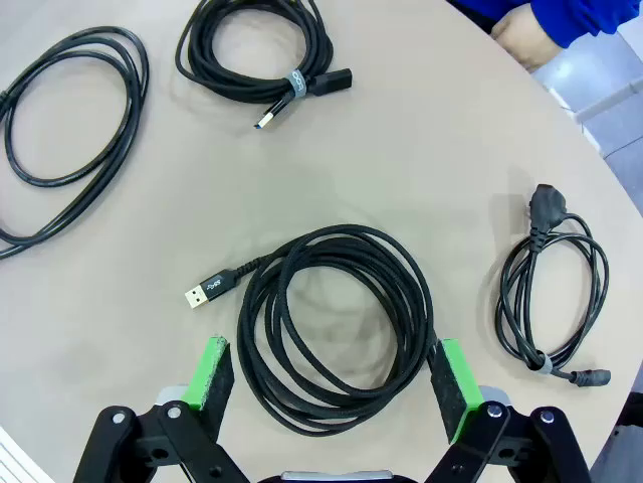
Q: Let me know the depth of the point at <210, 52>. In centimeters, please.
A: 25.1 cm
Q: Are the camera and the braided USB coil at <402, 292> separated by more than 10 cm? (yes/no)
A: yes
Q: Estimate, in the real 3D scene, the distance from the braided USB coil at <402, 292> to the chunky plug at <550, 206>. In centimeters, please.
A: 14.9 cm
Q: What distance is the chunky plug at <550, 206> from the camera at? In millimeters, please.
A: 262 mm
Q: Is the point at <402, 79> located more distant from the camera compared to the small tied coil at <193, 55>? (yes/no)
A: yes
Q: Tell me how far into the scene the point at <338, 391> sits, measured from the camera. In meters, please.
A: 0.248 m
